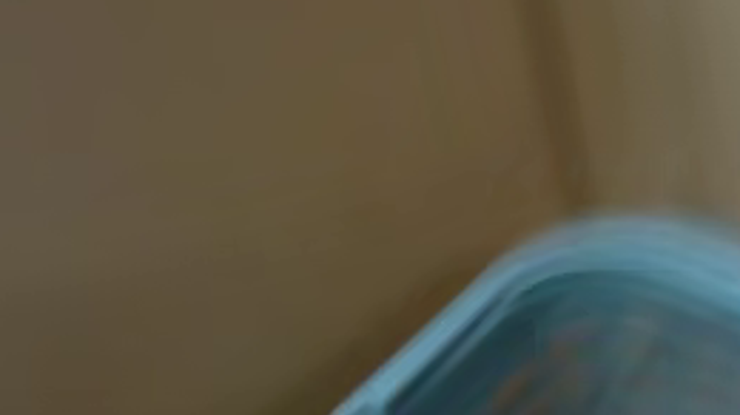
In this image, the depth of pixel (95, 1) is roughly 42.4 cm.
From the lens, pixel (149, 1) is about 43.7 cm away.
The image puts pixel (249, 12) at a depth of 46.7 cm.
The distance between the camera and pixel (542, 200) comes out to 62.8 cm.
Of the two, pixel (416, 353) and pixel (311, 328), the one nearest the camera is pixel (416, 353).
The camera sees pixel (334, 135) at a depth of 51.3 cm.
